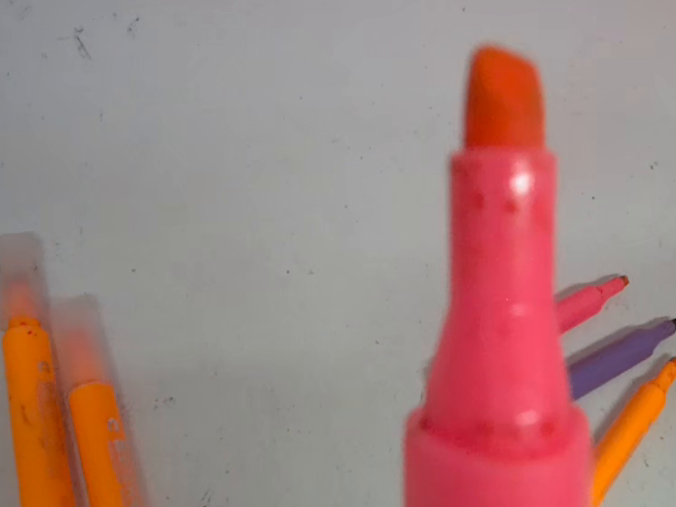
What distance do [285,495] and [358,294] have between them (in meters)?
0.091

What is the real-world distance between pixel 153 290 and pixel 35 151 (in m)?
0.089

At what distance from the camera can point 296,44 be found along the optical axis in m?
0.379

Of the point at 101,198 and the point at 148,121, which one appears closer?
the point at 101,198

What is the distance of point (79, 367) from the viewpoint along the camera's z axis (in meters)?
0.268

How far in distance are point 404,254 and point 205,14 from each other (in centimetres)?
18.2

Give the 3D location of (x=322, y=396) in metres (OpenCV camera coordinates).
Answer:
(-0.004, 0.058, 0.274)

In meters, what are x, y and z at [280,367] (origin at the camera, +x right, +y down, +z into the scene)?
(-0.022, 0.047, 0.280)

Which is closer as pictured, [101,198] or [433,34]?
[101,198]

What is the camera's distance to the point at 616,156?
0.356m

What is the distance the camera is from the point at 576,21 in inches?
16.45

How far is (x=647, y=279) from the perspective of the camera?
0.312 metres

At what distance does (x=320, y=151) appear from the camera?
341 mm

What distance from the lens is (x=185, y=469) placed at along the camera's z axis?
257 millimetres

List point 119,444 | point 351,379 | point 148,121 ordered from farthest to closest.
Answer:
1. point 148,121
2. point 351,379
3. point 119,444

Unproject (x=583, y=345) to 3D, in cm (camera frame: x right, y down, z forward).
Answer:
(12.4, 4.4, 29.0)

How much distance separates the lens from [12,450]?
10.25 inches

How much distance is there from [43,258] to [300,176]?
0.379ft

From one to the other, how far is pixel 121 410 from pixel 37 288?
61mm

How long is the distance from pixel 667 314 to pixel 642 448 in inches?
2.98

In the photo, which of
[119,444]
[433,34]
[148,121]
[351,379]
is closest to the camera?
[119,444]

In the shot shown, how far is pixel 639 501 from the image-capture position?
0.253 m
